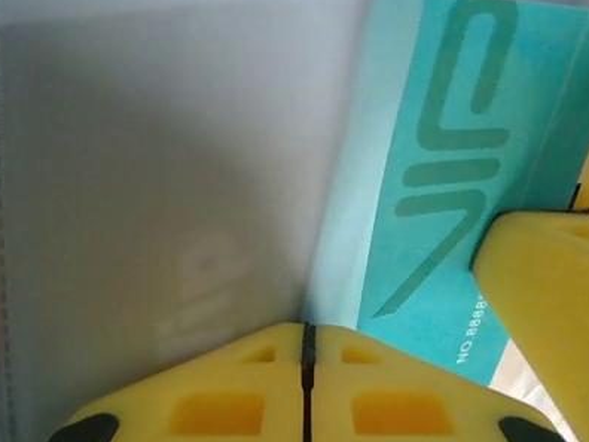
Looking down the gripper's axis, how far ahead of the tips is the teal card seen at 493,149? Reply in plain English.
Roughly 0.6 inches.
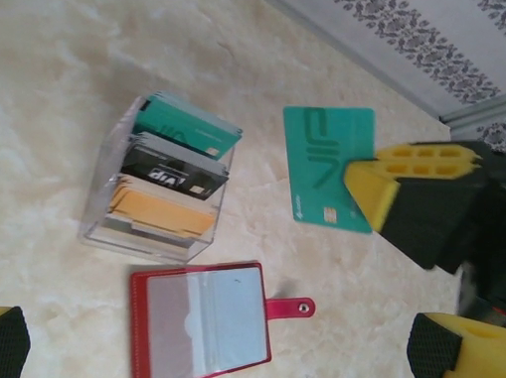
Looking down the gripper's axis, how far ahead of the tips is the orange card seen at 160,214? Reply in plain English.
Roughly 8.5 inches.
